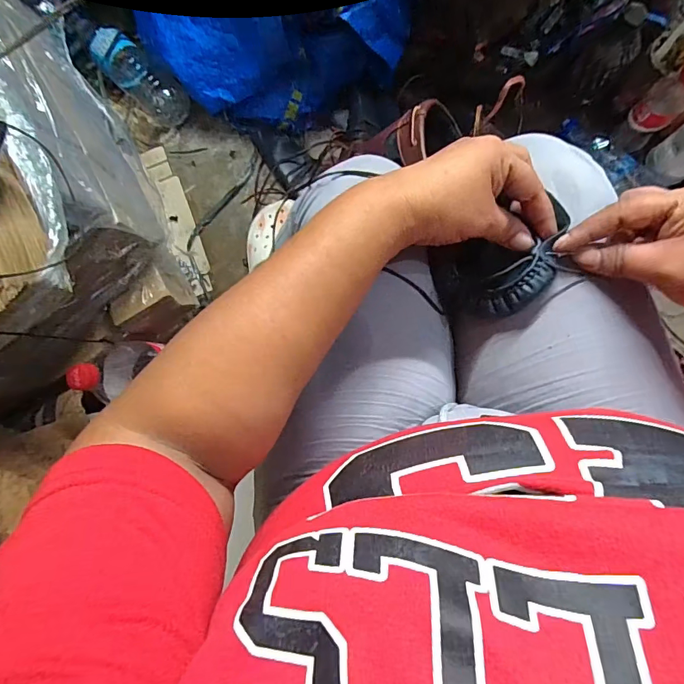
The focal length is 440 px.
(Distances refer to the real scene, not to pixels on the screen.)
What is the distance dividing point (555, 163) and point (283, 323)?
25.0cm

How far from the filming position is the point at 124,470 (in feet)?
0.635

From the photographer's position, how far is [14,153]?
38.6 centimetres

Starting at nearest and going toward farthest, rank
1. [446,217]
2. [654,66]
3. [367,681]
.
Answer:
1. [367,681]
2. [446,217]
3. [654,66]

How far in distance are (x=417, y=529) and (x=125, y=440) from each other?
141 millimetres

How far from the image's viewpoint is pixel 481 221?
0.928ft

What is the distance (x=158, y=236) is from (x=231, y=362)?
425mm

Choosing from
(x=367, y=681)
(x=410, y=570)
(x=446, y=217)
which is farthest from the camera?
(x=446, y=217)

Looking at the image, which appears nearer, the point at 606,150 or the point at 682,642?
the point at 682,642

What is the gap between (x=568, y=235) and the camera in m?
0.300

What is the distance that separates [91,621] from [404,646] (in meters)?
0.099

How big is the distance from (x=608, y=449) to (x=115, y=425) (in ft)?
0.770

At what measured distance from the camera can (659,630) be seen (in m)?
0.127

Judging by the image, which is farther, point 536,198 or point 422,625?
point 536,198

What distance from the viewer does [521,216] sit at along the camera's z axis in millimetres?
307

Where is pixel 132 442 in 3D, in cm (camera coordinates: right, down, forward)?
(-10.0, 4.8, 20.9)

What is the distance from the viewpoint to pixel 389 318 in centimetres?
32.8

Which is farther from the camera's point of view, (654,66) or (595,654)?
(654,66)

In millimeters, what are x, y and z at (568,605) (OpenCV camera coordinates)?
(71, 83, 138)

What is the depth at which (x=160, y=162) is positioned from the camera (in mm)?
829

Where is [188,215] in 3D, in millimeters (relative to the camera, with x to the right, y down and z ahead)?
(-283, -233, 812)

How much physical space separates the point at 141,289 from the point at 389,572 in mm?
546

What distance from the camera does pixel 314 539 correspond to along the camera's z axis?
167 mm
